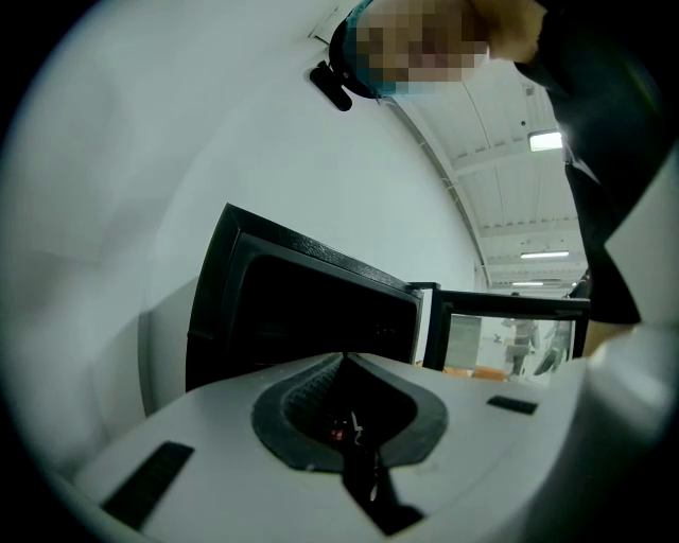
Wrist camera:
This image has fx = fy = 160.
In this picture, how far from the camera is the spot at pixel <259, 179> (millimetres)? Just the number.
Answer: 431
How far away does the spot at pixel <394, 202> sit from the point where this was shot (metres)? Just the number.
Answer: 1.007
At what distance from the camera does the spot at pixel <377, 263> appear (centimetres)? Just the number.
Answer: 81.9
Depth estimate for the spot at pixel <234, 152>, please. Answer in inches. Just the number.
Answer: 14.6
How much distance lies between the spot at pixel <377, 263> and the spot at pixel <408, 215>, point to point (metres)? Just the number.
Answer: 0.606
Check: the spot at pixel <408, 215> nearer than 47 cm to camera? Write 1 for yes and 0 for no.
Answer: 0
